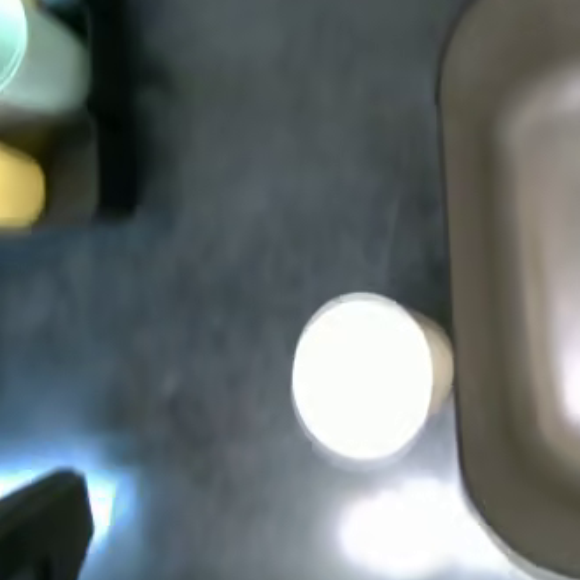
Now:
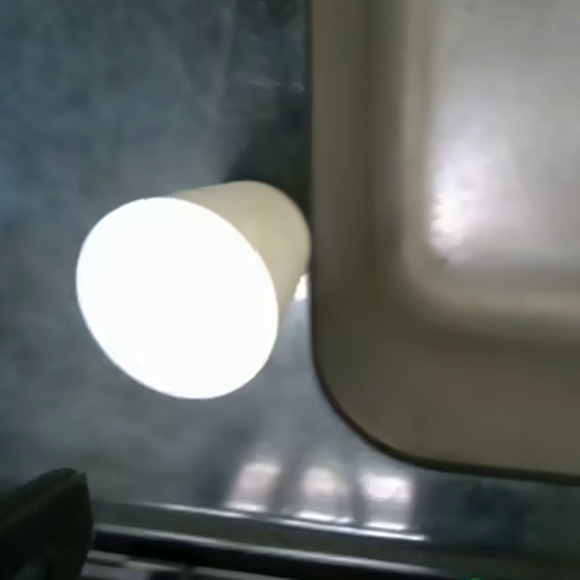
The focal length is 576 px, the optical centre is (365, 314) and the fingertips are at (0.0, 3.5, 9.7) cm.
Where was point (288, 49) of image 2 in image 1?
[432, 231]
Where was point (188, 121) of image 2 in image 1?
[364, 285]
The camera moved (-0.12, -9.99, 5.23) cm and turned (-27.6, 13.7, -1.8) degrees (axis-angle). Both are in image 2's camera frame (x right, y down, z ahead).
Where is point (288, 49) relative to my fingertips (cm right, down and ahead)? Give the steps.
In image 1: (432, 231)
Lens distortion: small
Without the rotation = (432, 231) rotated by (27.6, -13.7, 1.8) degrees = (298, -102)
Shift in y = -102 - 49 = -151 px
Pixels from centre = -102 - 314 = -416 px
Depth = (focal length * move down - pixels from centre * move ahead) / shift = (576 * (-9.99) - (-416) * 5.23) / (-151) = (-5754.24 - (-2175.68)) / (-151) = -3578.56 / (-151) = 23.7 cm
Right of the camera = (x - centre x) * depth / focal length = (288 - 365) * 23.7 / 576 = -3.2 cm
Down from the camera = (y - centre y) * depth / focal length = (49 - 314) * 23.7 / 576 = -10.9 cm
From the fingertips = (right, down, depth) - fingertips = (-3.2, -10.9, 23.7) - (0.0, 3.5, 9.7) = (-3.2, -14.4, 14.0) cm
Between the fingers? no
